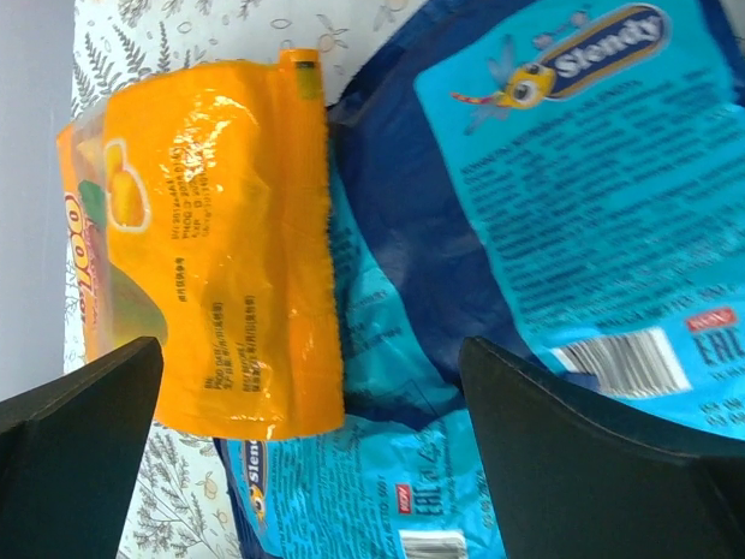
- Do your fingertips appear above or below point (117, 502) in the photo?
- Above.
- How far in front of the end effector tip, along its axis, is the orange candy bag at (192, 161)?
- 5.5 centimeters.
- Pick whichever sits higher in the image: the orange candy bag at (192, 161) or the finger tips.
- The orange candy bag at (192, 161).
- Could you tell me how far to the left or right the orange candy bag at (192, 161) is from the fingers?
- 4.0 centimeters to the left.
